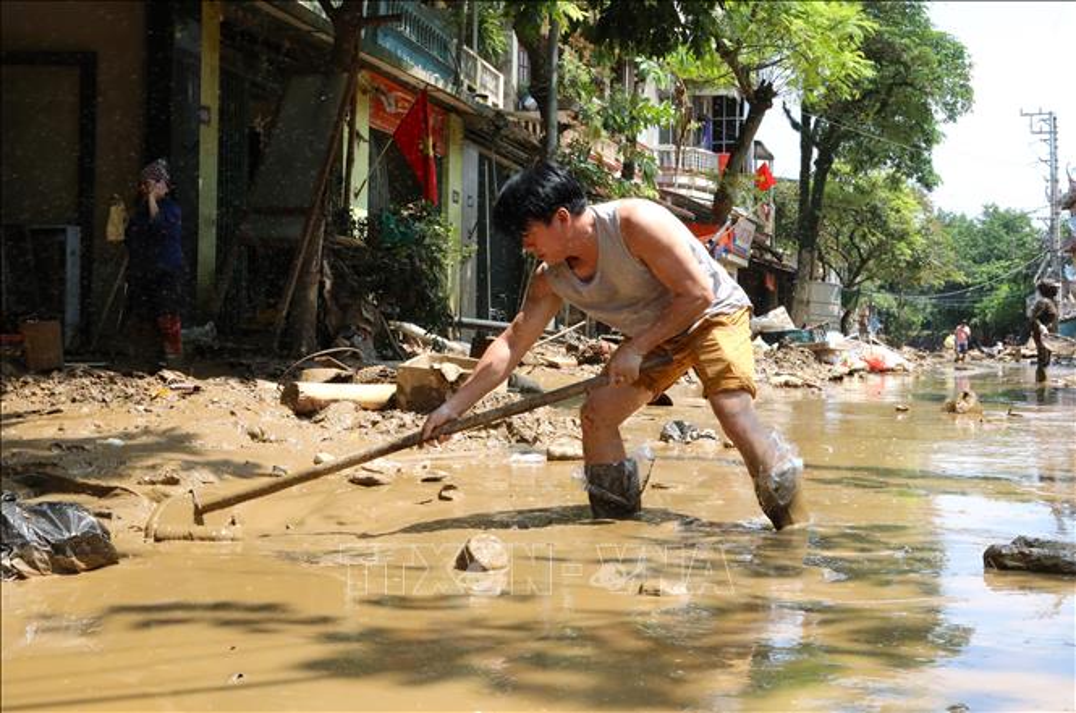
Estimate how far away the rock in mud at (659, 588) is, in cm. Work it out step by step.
Opposite edges: (638, 588), (687, 588)
Real span ≈ 13.1 cm
Span in pixels = 687 − 638 = 49 px
Focal length ≈ 1110 px
Distance = focal length × real span / span in pixels = 1110 × 13.1 / 49 = 296.8 cm
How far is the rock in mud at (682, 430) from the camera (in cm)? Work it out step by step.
Opposite edges: (660, 430), (700, 433)
Real span ≈ 24.7 cm
Span in pixels = √((700 − 660)² + (433 − 430)²) = 40 px
Distance = focal length × real span / span in pixels = 1110 × 24.7 / 40 = 685.4 cm
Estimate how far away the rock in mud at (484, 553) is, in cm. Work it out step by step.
Opposite edges: (455, 556), (509, 556)
Real span ≈ 15.6 cm
Span in pixels = 509 − 455 = 54 px
Distance = focal length × real span / span in pixels = 1110 × 15.6 / 54 = 320.7 cm
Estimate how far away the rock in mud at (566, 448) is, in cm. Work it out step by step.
Opposite edges: (545, 449), (582, 450)
Real span ≈ 19.3 cm
Span in pixels = √((582 − 545)² + (450 − 449)²) = 37 px
Distance = focal length × real span / span in pixels = 1110 × 19.3 / 37 = 579.0 cm
